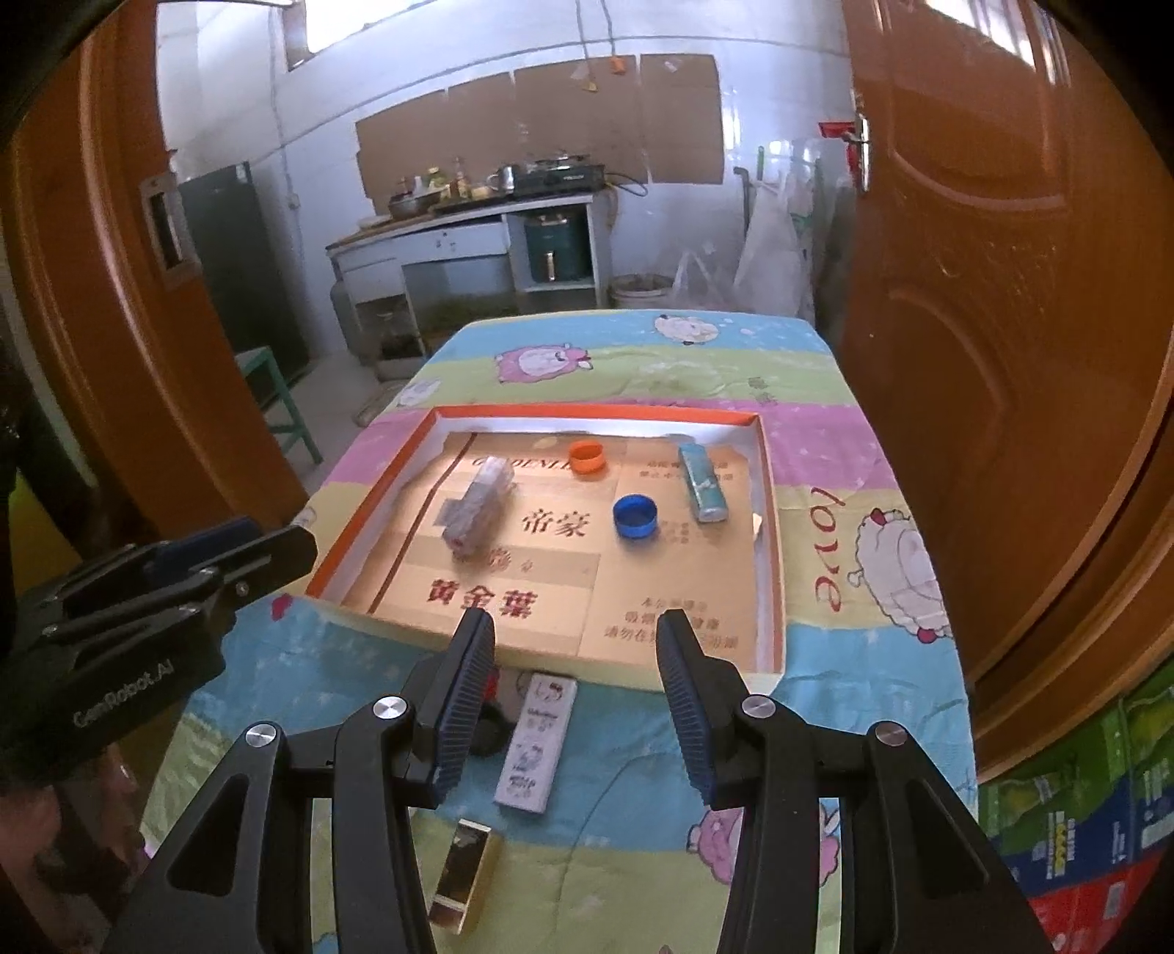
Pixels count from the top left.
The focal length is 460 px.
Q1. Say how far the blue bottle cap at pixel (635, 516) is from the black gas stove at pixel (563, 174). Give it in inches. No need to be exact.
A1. Around 60 inches.

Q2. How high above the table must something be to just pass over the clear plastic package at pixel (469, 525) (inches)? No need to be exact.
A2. Its top is 1 inch up.

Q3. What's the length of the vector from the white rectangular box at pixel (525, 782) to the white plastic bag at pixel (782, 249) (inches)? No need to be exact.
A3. Looks like 58 inches.

